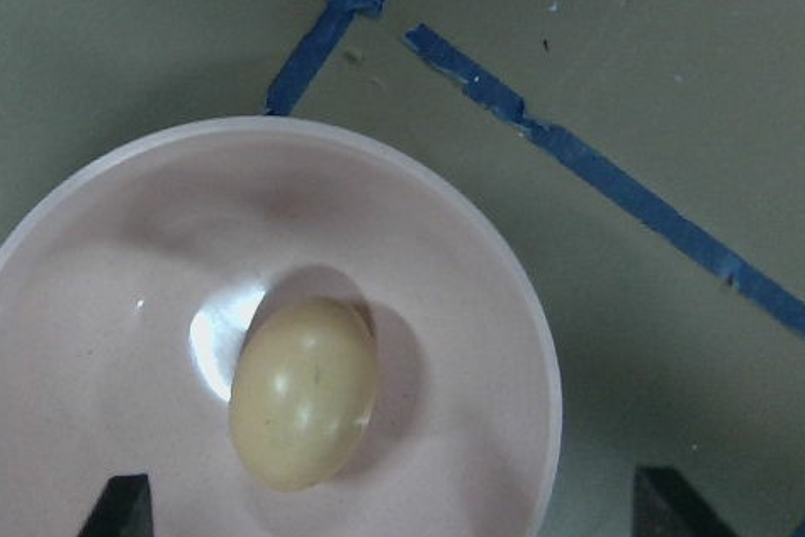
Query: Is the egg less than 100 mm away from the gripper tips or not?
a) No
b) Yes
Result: b
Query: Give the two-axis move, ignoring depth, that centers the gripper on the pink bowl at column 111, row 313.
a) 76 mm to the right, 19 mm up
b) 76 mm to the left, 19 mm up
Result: b
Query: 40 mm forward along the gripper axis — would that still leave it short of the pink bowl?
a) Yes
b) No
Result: a
